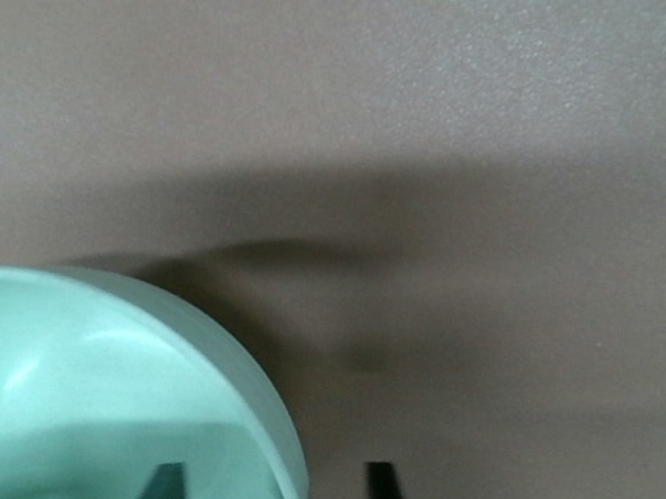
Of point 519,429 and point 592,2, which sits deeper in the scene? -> Comparing how far point 519,429 and point 592,2 are from the camera, the farther is point 519,429.
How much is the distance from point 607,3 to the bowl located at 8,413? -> Going straight from point 607,3 to the bowl located at 8,413 covers 199 mm.
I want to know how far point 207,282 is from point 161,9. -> Measured point to point, point 207,282 and point 161,9 are 77 mm apart.
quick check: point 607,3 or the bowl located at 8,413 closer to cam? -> For point 607,3 versus the bowl located at 8,413, closer to the camera is point 607,3.
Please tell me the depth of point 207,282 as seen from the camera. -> The range from the camera to point 207,282 is 174 mm.
